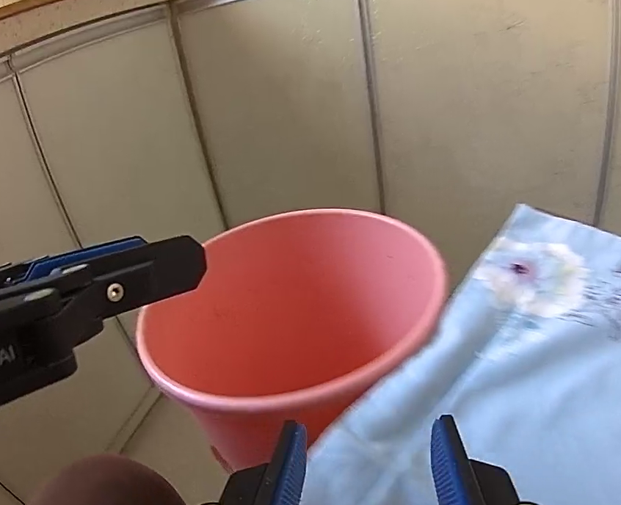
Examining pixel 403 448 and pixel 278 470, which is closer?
pixel 278 470

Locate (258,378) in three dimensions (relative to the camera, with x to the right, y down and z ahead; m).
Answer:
(-0.055, 0.127, 0.449)

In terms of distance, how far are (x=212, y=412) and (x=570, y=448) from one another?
0.193 meters

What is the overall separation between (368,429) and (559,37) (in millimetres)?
641

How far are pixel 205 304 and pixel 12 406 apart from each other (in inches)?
17.55

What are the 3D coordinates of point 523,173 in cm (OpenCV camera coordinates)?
(35.4, -14.3, 69.9)

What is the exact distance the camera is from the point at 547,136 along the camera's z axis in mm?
647

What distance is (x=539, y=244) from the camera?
31.4 cm

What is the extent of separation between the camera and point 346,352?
0.466 m

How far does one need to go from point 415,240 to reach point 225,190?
2.358ft

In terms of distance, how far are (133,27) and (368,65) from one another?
0.432 meters

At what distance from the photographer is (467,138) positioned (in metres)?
0.713

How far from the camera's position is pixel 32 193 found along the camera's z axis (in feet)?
1.926

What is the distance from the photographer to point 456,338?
249mm

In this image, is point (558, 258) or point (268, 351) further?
point (268, 351)

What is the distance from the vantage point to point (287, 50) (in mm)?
758

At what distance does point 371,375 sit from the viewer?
9.13 inches

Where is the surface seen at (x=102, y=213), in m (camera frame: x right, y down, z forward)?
(-0.358, -0.075, 0.721)

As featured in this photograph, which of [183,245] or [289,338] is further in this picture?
[289,338]

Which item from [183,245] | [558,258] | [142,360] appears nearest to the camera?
[183,245]

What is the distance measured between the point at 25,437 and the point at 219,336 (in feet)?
1.501

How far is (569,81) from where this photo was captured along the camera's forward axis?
582mm

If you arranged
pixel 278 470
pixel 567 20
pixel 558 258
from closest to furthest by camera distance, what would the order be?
1. pixel 278 470
2. pixel 558 258
3. pixel 567 20
